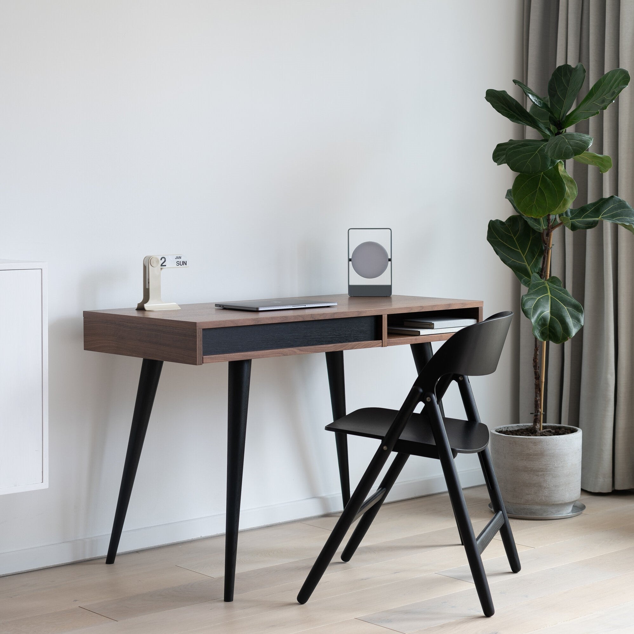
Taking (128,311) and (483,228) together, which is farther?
(483,228)

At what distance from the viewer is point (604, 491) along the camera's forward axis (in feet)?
11.0

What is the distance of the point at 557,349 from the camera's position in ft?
11.5

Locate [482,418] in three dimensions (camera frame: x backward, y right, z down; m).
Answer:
(-3.57, 0.68, 0.42)

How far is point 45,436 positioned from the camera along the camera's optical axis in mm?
2193

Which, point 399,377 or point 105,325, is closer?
point 105,325

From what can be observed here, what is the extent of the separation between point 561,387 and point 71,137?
2.15 metres

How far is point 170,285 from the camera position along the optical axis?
275cm

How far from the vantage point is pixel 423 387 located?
86.4 inches

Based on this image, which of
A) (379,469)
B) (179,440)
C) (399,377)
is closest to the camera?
(379,469)

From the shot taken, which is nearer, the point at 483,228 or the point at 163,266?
the point at 163,266

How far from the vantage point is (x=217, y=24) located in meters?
2.79

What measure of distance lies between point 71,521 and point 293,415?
840 millimetres

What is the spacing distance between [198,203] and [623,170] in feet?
5.29

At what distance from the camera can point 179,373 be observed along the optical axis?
2805mm

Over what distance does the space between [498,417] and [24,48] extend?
7.58 feet

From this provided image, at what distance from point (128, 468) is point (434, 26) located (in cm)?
200

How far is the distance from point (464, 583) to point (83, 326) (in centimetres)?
133

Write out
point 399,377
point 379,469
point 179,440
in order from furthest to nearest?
point 399,377
point 179,440
point 379,469

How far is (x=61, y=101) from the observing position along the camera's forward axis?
251 cm

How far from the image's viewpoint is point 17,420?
84.2 inches

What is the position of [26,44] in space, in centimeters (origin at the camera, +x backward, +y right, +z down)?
(-244, -82, -77)

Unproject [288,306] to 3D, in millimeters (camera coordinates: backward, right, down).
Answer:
(-2479, -83, -29)
